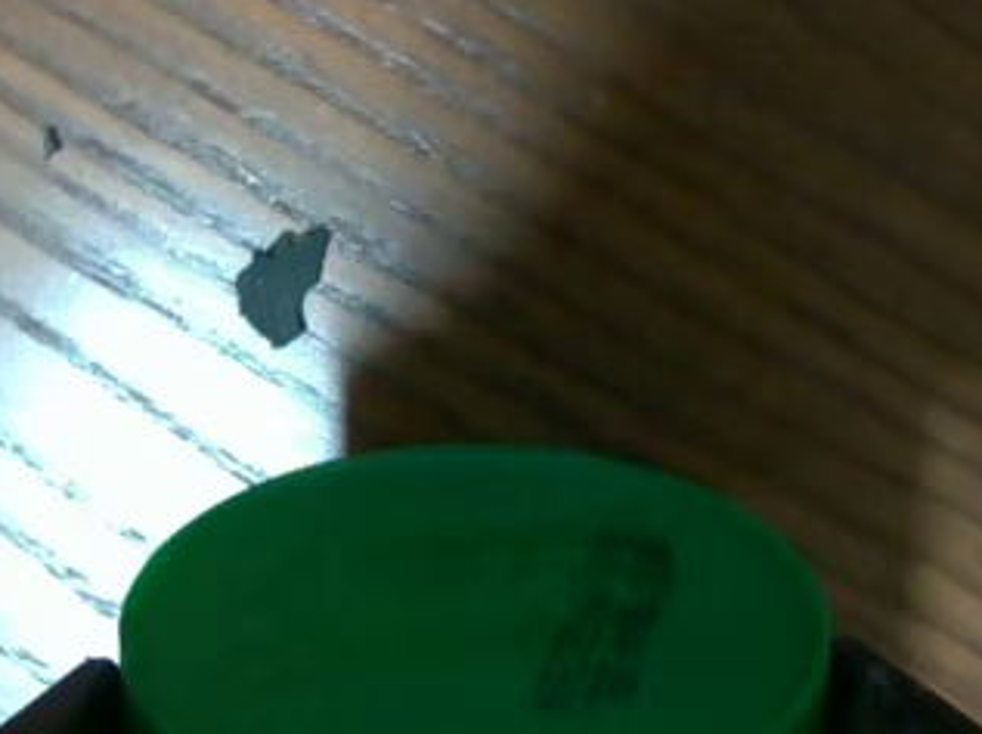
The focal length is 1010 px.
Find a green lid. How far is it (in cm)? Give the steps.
Location: (475, 648)
Endpoints: (128, 690), (822, 690)
Span in pixels = 822 - 128 = 694 px
True span ≈ 5.5 cm
Distance = focal length · true span / span in pixels = 1010 · 5.5 / 694 = 8.0 cm
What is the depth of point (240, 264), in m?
0.126
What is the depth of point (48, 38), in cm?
12.0
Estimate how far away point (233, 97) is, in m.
0.119
